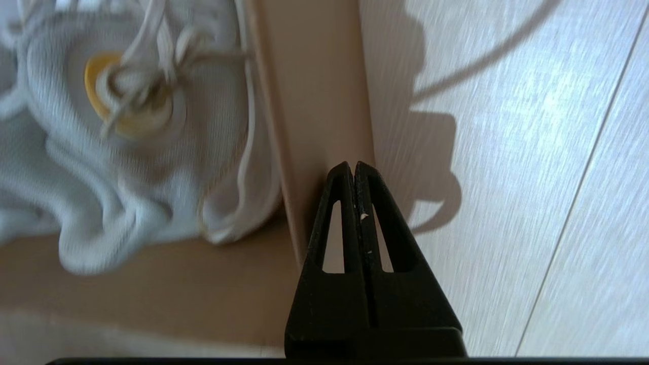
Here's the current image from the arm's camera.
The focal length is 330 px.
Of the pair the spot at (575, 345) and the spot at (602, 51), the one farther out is the spot at (575, 345).
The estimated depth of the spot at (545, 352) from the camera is 9.4 inches.
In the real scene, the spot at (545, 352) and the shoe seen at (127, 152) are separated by 12.7 inches, point to point.
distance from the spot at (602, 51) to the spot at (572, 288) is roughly 5.9 inches
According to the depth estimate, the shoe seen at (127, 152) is 7.9 inches from the camera.
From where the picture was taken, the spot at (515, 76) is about 7.1 inches away.
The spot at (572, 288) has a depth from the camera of 8.5 inches.
